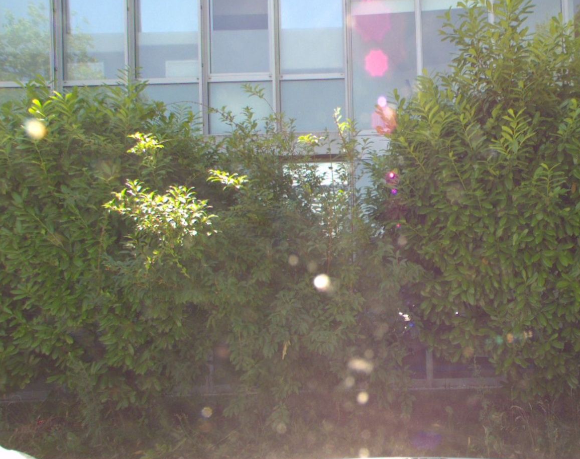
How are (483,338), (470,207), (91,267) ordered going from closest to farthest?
(470,207) → (483,338) → (91,267)

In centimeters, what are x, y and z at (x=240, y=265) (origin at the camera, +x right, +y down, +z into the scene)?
(-34, 27, 384)

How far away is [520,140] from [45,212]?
3.91m

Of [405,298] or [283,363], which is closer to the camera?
[283,363]

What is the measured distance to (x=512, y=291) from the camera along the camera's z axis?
11.5 ft

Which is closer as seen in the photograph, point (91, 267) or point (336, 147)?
point (336, 147)

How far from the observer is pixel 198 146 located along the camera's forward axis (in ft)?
14.9

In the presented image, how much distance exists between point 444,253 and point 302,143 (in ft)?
4.50

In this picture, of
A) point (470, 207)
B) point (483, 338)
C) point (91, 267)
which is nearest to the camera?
point (470, 207)

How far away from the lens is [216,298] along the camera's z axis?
3.63 metres

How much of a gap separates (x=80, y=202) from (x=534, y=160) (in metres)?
3.54

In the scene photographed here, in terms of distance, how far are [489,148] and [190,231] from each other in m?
2.35

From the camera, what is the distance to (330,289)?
12.0 ft

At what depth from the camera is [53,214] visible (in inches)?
180

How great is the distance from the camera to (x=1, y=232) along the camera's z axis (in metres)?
4.67

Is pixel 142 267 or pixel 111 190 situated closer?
pixel 142 267

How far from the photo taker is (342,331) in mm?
3679

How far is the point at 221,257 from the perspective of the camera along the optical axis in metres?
3.74

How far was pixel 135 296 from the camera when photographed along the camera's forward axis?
431 centimetres

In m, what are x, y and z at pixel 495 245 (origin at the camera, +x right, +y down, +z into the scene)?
(1.58, 0.11, 3.52)

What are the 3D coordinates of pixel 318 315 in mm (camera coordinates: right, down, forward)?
(237, 656, 3779)

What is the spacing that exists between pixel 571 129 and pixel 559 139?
0.20 m

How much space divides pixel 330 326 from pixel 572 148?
7.33 feet
